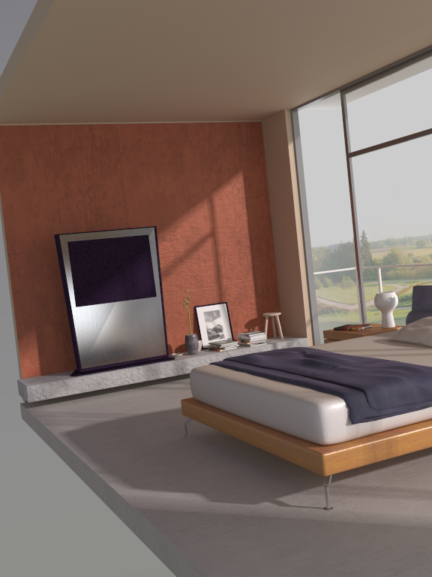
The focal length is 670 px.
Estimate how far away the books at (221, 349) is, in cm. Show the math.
Edges: (208, 350), (238, 348)
True size ~ 36.6 cm
Size in pixels = sqrt((238 - 208)**2 + (350 - 348)**2) = 30 px
Depth = focal length * true size / size in pixels = 670 * 36.6 / 30 = 817.4 cm
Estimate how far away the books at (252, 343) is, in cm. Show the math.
Edges: (238, 344), (266, 343)
True size ~ 35.0 cm
Size in pixels = sqrt((266 - 238)**2 + (344 - 343)**2) = 28 px
Depth = focal length * true size / size in pixels = 670 * 35.0 / 28 = 837.5 cm
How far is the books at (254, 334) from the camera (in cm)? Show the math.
Edges: (237, 337), (265, 333)
True size ~ 35.3 cm
Size in pixels = sqrt((265 - 237)**2 + (337 - 333)**2) = 28 px
Depth = focal length * true size / size in pixels = 670 * 35.3 / 28 = 844.7 cm
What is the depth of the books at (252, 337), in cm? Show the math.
Edges: (237, 337), (266, 335)
True size ~ 36.5 cm
Size in pixels = sqrt((266 - 237)**2 + (337 - 335)**2) = 29 px
Depth = focal length * true size / size in pixels = 670 * 36.5 / 29 = 843.3 cm
